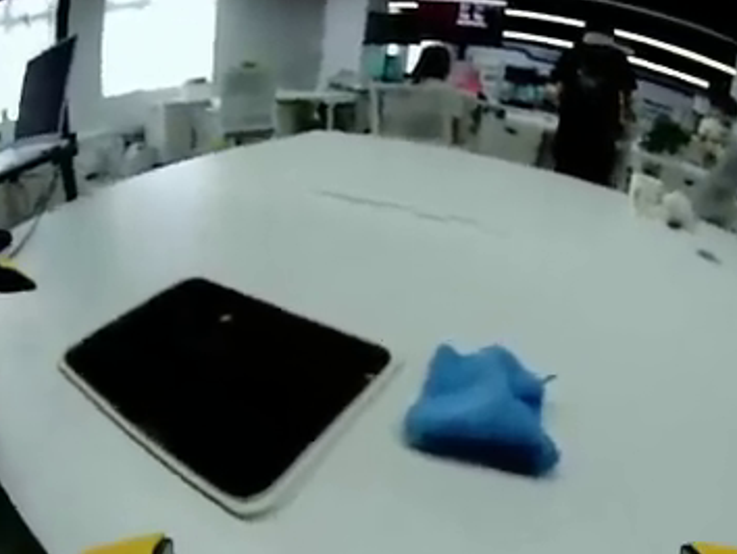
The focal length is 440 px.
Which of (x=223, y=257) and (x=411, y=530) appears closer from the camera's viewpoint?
(x=411, y=530)

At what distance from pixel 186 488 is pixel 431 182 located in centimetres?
69.8

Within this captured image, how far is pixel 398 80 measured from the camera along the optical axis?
3.584 meters

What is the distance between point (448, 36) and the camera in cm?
273.2

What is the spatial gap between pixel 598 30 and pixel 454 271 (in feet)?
7.751

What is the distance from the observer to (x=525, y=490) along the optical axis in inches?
8.20

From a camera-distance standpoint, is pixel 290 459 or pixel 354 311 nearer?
pixel 290 459

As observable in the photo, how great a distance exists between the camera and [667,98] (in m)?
4.617

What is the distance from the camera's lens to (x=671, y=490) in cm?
20.0

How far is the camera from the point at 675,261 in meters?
0.573

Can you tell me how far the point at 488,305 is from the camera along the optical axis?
0.394m

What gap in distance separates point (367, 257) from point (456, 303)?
122 mm

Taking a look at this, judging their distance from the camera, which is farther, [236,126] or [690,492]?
[236,126]

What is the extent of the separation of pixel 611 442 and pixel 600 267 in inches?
12.61

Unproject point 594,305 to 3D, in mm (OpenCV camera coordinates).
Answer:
(232, 23, 410)

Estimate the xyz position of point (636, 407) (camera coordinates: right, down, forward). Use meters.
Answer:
(0.198, 0.091, 0.271)

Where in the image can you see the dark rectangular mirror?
(227, 380)

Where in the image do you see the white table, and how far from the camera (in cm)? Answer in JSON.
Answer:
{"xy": [590, 530], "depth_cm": 18.2}

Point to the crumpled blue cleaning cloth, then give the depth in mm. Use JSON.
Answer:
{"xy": [484, 409], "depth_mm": 227}

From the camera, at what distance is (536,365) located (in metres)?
0.314
